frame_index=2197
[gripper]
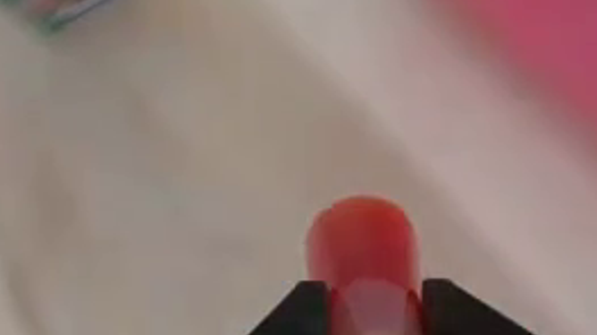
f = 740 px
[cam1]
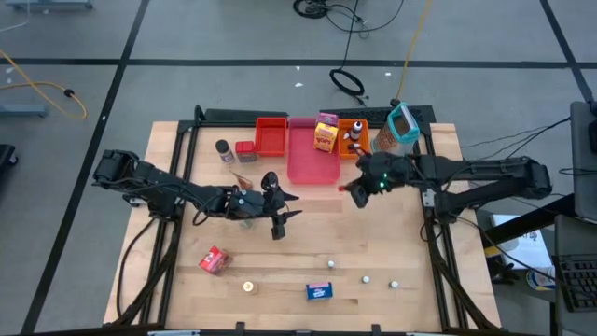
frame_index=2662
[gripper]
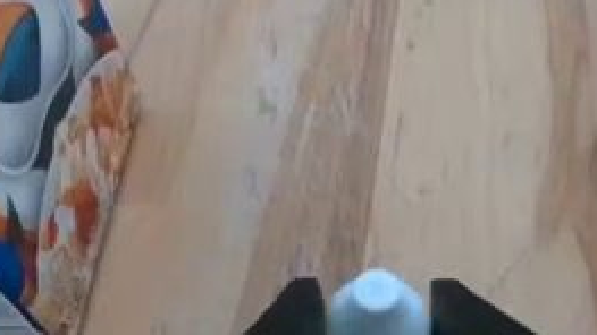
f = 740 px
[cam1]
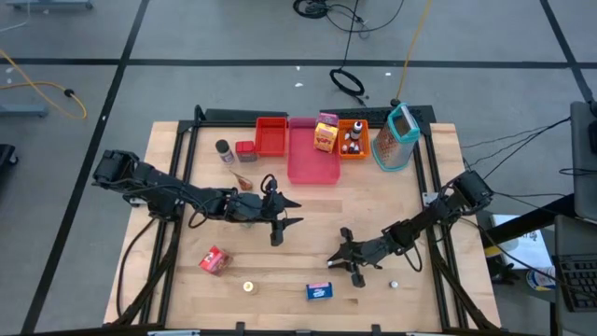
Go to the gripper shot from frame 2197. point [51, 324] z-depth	35.7 cm.
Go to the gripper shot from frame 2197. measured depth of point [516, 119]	29.0 cm.
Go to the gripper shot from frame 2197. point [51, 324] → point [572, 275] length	24.2 cm.
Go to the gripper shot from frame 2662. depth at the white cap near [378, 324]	9.1 cm.
